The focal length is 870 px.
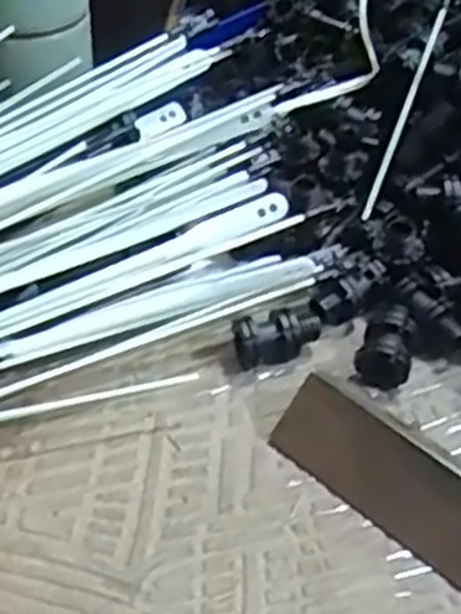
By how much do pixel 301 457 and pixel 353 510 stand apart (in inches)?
1.14

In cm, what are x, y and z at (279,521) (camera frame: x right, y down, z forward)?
(1.9, 8.2, 33.6)

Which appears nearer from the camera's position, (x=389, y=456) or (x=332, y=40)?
(x=389, y=456)

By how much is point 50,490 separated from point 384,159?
24.2 centimetres

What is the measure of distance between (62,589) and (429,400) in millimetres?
174

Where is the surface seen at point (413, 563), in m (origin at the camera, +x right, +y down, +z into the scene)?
(0.067, 0.095, 0.327)

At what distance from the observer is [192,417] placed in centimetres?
37.2

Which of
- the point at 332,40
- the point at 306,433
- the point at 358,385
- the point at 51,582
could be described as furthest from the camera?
the point at 332,40

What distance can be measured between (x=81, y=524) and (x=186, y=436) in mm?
58

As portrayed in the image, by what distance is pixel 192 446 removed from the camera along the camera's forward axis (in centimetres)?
36.0

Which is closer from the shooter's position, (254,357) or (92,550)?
(92,550)

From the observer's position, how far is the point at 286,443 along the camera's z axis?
0.357 meters

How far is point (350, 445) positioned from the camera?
0.342m

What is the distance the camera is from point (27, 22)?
1.383ft

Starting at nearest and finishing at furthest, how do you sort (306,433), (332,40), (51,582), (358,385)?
(51,582) → (306,433) → (358,385) → (332,40)

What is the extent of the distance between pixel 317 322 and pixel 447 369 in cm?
6.2

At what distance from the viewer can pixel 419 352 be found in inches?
15.91

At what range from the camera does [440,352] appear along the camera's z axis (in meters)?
0.405

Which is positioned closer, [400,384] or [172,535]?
[172,535]

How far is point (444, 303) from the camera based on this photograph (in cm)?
39.6

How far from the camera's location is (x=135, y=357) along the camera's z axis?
0.394 meters

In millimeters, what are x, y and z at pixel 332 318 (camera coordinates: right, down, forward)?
(48, 6, 410)

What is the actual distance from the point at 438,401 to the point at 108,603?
165mm
